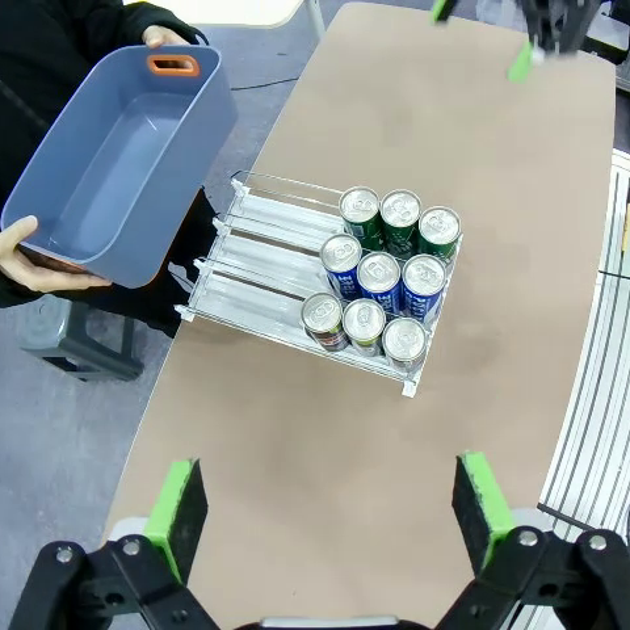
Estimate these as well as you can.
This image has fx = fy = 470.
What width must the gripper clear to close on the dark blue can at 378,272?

1.8 inches

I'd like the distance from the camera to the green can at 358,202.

22.8 inches

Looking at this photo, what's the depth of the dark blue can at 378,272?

21.7 inches

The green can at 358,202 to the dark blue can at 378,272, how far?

3.8 inches

